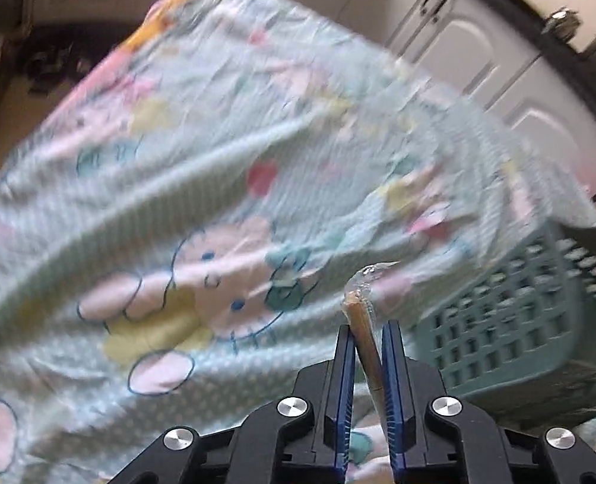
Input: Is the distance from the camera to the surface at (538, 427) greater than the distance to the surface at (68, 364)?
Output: Yes
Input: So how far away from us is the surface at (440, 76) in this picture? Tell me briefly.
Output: The depth is 95.2 centimeters.
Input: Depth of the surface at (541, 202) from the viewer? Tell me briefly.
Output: Roughly 42.0 centimeters from the viewpoint.
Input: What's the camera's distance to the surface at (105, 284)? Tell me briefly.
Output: The camera is 17.3 centimeters from the surface at (105, 284).
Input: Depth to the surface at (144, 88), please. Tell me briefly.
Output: The camera is 25.7 centimeters from the surface at (144, 88).
